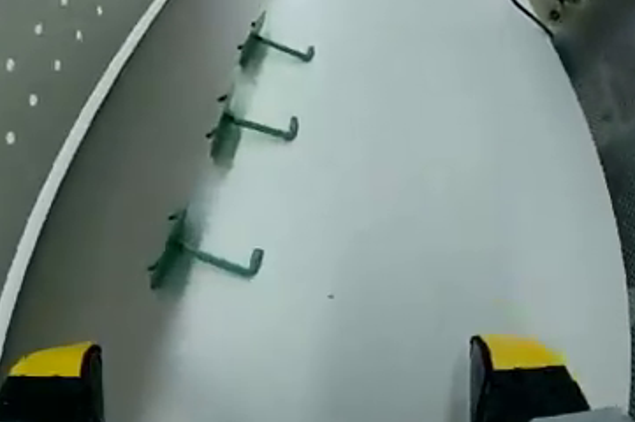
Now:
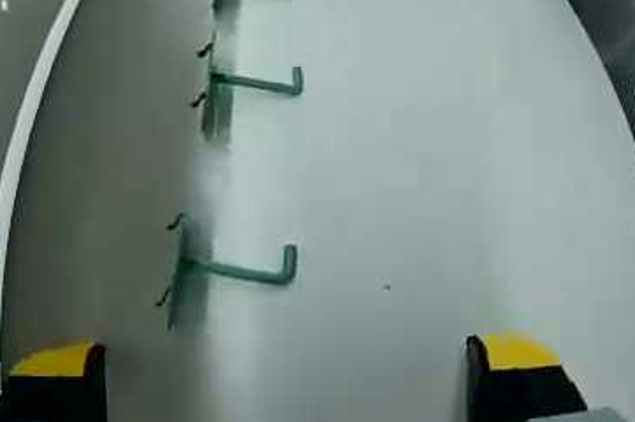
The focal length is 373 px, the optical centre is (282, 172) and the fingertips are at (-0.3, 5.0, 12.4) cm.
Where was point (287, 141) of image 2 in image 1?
[275, 173]
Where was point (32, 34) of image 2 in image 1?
[83, 78]
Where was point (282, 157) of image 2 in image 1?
[268, 184]
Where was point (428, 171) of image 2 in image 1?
[388, 211]
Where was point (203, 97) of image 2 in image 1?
[215, 131]
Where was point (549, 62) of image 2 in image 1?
[533, 135]
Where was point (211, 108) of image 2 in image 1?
[220, 141]
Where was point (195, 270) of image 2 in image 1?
[183, 253]
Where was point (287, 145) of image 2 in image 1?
[275, 176]
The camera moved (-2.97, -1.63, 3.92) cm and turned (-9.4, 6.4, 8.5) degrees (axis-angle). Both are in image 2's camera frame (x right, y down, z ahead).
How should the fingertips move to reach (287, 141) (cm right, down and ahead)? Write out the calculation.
Same point in image 1: (275, 173)
Lens distortion: small
Without the rotation = (275, 173) rotated by (9.4, -6.4, -8.5) degrees = (228, 115)
Parallax in x = 228 − 287 = -59 px
Pixels from centre = 228 − 282 = -54 px
Depth = (focal length × move right − pixels from centre × move ahead) / parallax = (373 × (-2.97) − (-54) × 3.92) / (-59) = (-1107.81 − (-211.68)) / (-59) = -896.13 / (-59) = 15.2 cm
Right of the camera = (x − centre x) × depth / focal length = (287 − 282) × 15.2 / 373 = 0.2 cm
Down from the camera = (y − centre y) × depth / focal length = (141 − 172) × 15.2 / 373 = -1.3 cm
Offset = (right, down, depth) − fingertips = (0.2, -1.3, 15.2) − (-0.3, 5.0, 12.4) = (0.5, -6.3, 2.8) cm
Between the fingers? no
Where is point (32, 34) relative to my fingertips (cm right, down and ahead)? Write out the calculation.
Same point in image 1: (83, 78)
Lens distortion: too large to triangulate
Depth by eye ≈ 14.4 cm
Right of the camera ≈ -12.3 cm
Down from the camera ≈ -6.8 cm
Offset = (right, down, depth) − fingertips = (-12.3, -6.8, 14.4) − (-0.3, 5.0, 12.4) = (-12.0, -11.8, 2.0) cm
Between the fingers? no
